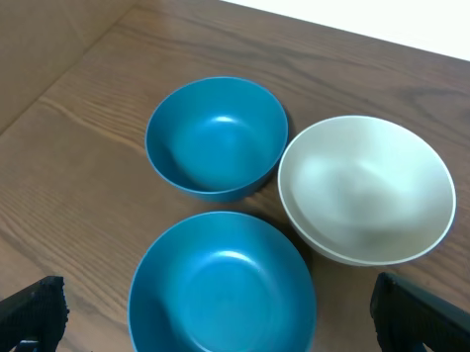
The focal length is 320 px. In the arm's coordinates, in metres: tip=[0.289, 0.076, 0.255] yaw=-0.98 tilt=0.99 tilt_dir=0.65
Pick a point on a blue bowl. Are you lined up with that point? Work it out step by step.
Blue bowl: at (220, 287)
Where the gripper would land if lowered straight down: (235, 343)
Error right in the image ≈ -0.015 m
Error up in the image ≈ 0.055 m
Image right, in the arm's axes = (cos(yaw), sin(yaw)) = (cos(-0.98), sin(-0.98)) = (0.557, -0.830)
Image up, in the arm's axes = (-sin(yaw), cos(yaw)) = (0.830, 0.557)
Move = error right · image right + error up · image up = -0.015 · (0.557, -0.830) + 0.055 · (0.830, 0.557) = (0.037, 0.043) m
New position = tip + move = (0.289, 0.076) + (0.037, 0.043) = (0.326, 0.119) m
Distance to move = √(0.037² + 0.043²) = 0.057 m
Lined up (within 0.02 m)? 0.057 ≥ 0.02, so no
